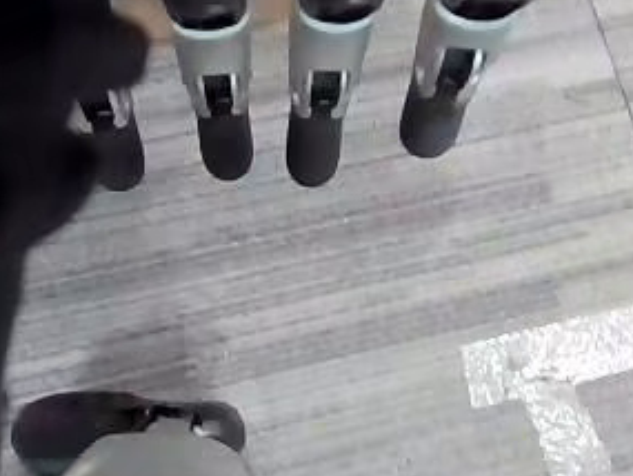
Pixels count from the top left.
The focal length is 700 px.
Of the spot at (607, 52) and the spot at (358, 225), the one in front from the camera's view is the spot at (358, 225).
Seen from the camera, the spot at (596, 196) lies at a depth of 67.1 cm.
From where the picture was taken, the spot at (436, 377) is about 58.7 cm away.
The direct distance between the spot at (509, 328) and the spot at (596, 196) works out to 15.2 cm.
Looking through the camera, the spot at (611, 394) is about 61.8 cm away.
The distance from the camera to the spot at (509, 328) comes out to 61.4 cm.
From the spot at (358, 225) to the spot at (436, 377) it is 14.1 cm.
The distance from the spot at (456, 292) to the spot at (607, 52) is 30.0 cm.
